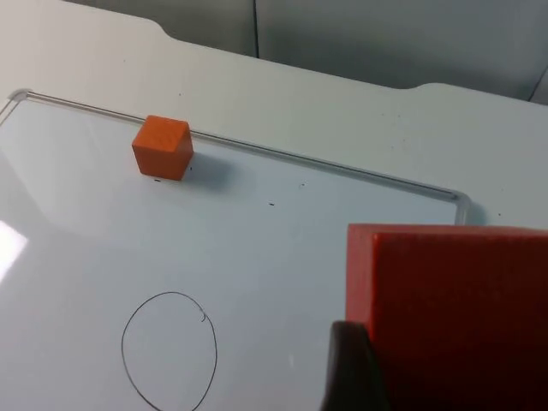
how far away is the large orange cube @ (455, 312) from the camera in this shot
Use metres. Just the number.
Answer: 0.103
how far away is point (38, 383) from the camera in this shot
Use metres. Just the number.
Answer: 0.488
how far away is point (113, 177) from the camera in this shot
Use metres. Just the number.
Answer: 0.619
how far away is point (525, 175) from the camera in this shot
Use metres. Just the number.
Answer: 0.626
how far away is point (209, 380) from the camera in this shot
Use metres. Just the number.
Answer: 0.486
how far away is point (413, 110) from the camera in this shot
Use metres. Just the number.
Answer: 0.687
